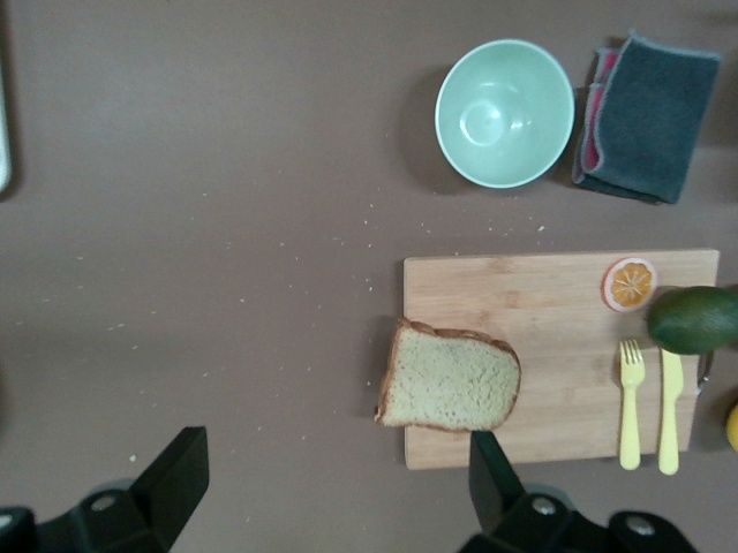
Query: Checking: how far is the yellow fork at (x=629, y=403) from my camera right now in inches? Format: JSON
Result: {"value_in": 19.3}
Query: Give me the side offset to the yellow fork at (x=629, y=403), measured from the fingertips. (in inches) Format: JSON Positive means right.
Result: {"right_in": 11.8}
